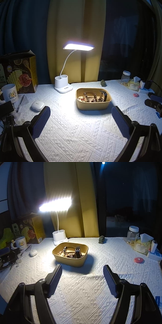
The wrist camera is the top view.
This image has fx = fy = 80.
**Which one is more in the foreground, the white textured cloth at pixel (x=81, y=130) or the jar at pixel (x=126, y=78)? Reply in plain English.**
I'd say the white textured cloth.

**Which one is more in the foreground, the cracker box at pixel (x=15, y=73) or the lit white desk lamp at pixel (x=64, y=87)? Reply in plain English.**
I'd say the cracker box.

**Which one is more in the foreground, the spot at pixel (x=90, y=31) or the spot at pixel (x=31, y=107)? Reply in plain English.**
I'd say the spot at pixel (x=31, y=107).

**Which one is more in the foreground, the spot at pixel (x=28, y=109) or the spot at pixel (x=144, y=64)? Reply in plain English.**
I'd say the spot at pixel (x=28, y=109).

**Which one is more in the foreground, the spot at pixel (x=127, y=108) or the spot at pixel (x=36, y=127)? Reply in plain English.**
I'd say the spot at pixel (x=36, y=127).

**I want to know how far the spot at pixel (x=69, y=32) is from the camera. Reply in plain English.**
38.7cm, roughly.

